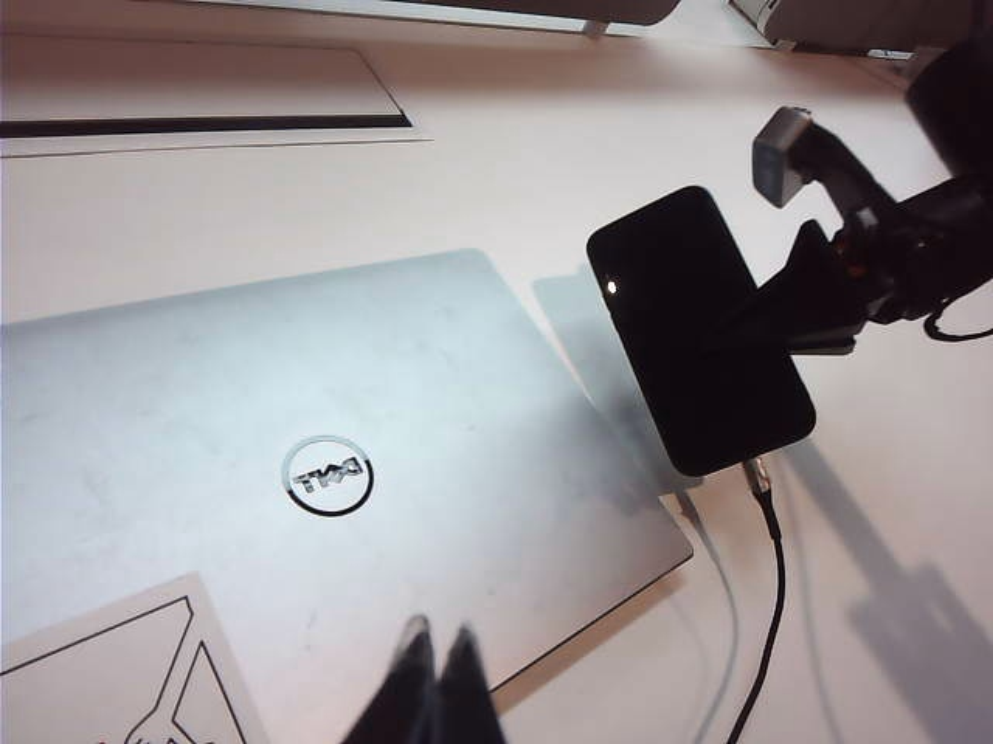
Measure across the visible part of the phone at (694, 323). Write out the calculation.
Real size ≈ 15.9 cm
Opposite edges: (645, 208), (751, 456)
Size in pixels = √((751 − 645)² + (456 − 208)²) = 270 px
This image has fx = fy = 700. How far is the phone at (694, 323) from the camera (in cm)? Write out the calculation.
Depth = focal length × real size ÷ size in pixels = 700 × 15.9 ÷ 270 = 41.2 cm
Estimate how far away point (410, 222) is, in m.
0.475
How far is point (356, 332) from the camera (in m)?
0.373
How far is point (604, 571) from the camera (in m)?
0.346
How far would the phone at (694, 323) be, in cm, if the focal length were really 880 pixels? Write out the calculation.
Depth = focal length × real size ÷ size in pixels = 880 × 15.9 ÷ 270 = 51.8 cm
